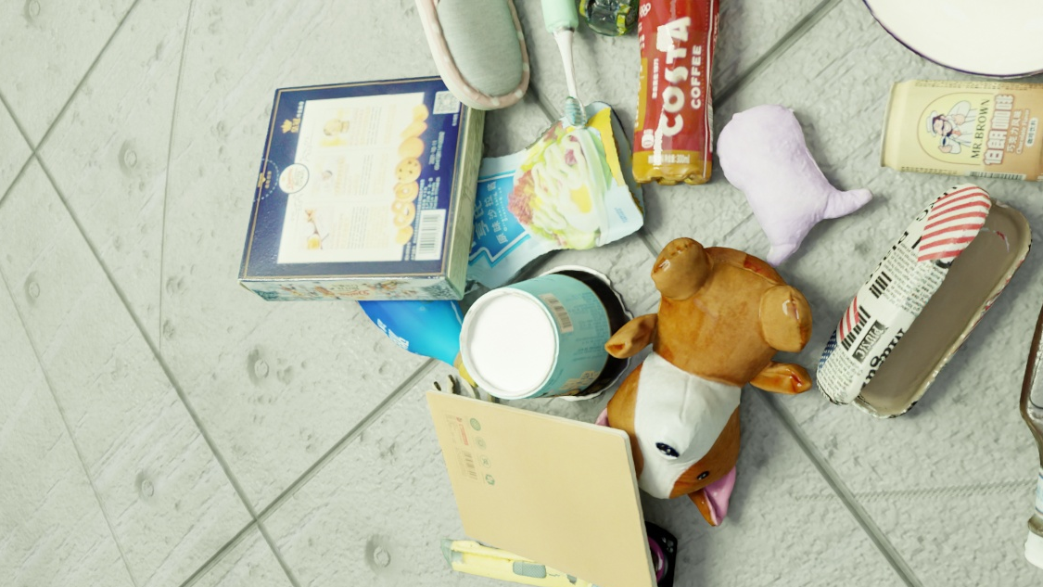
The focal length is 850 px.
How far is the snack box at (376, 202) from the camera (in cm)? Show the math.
Edges: (254, 191), (476, 191)
Actual span: about 18.1 cm
Span in the image = 476 - 254 = 222 px
Depth = focal length * actual span / span in the image = 850 * 18.1 / 222 = 69.3 cm
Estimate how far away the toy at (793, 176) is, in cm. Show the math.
Edges: (735, 113), (814, 227)
Actual span: about 9.7 cm
Span in the image = sqrt((814 - 735)^2 + (227 - 113)^2) = 139 px
Depth = focal length * actual span / span in the image = 850 * 9.7 / 139 = 59.3 cm
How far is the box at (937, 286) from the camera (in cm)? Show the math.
Edges: (999, 201), (843, 404)
Actual span: about 16.5 cm
Span in the image = sqrt((999 - 843)^2 + (404 - 201)^2) = 256 px
Depth = focal length * actual span / span in the image = 850 * 16.5 / 256 = 54.8 cm
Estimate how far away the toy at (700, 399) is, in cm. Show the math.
Edges: (769, 265), (640, 489)
Actual span: about 18.3 cm
Span in the image = sqrt((769 - 640)^2 + (489 - 265)^2) = 258 px
Depth = focal length * actual span / span in the image = 850 * 18.3 / 258 = 60.3 cm
